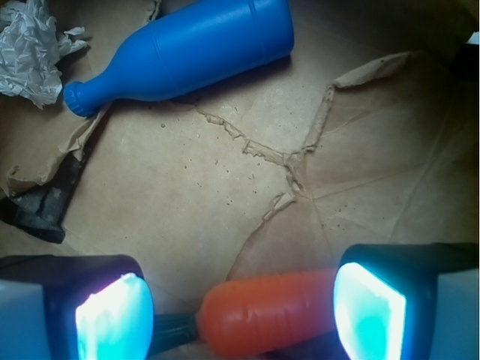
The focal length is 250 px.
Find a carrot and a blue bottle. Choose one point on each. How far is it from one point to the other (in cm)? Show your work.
Carrot: at (247, 318), depth ≈ 9.1 cm
Blue bottle: at (212, 40), depth ≈ 9.8 cm
Difference in the image plane ≈ 10.9 cm
Depth difference = 9.8 - 9.1 = 0.7 cm
Total distance = √(difference in the image plane² + depth difference²) = √(10.9² + 0.7²) = 10.9 cm
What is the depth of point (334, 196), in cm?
11.3
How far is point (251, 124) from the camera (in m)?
0.122
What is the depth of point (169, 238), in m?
0.129
